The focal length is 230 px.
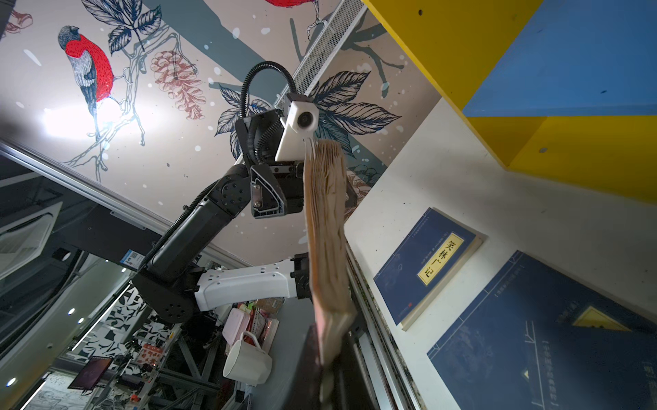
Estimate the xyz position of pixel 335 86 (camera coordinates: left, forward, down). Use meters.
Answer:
(-0.024, 0.690, -0.320)

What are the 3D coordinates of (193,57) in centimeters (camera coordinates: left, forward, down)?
(35.3, 61.1, -35.6)

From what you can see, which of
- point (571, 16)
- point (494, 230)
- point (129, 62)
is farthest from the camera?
point (129, 62)

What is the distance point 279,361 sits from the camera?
0.638 m

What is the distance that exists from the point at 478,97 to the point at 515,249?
0.659 feet

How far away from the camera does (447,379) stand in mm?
294

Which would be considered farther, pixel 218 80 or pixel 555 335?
pixel 218 80

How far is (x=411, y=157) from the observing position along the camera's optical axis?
644 millimetres

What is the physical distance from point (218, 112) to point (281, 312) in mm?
625

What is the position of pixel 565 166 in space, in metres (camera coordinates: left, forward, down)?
(-0.319, 0.309, -0.043)

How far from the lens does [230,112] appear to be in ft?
2.189

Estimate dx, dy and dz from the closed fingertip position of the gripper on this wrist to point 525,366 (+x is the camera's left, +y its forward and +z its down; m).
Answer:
(-0.208, 0.147, 0.111)

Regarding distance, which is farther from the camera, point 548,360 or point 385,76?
point 385,76

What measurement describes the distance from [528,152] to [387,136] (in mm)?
440

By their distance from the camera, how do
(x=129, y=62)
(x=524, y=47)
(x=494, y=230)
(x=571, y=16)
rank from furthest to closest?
(x=129, y=62) → (x=494, y=230) → (x=524, y=47) → (x=571, y=16)

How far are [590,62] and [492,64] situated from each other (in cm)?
12.2

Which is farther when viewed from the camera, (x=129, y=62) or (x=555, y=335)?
(x=129, y=62)

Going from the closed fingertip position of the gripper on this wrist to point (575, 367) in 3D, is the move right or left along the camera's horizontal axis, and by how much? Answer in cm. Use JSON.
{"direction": "right", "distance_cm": 22.6}

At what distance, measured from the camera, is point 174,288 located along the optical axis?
1.402 ft

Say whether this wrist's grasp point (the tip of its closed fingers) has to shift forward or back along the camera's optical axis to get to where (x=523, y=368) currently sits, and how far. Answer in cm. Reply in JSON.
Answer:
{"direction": "forward", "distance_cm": 14.7}

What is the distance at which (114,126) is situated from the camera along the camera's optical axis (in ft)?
2.062

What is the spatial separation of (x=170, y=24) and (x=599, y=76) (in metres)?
0.801

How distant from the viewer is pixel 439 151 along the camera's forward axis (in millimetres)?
555

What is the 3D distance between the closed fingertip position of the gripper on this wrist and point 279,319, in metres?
0.762

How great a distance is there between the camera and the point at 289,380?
56.0 centimetres

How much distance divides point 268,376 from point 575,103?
0.789m

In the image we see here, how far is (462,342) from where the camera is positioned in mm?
302
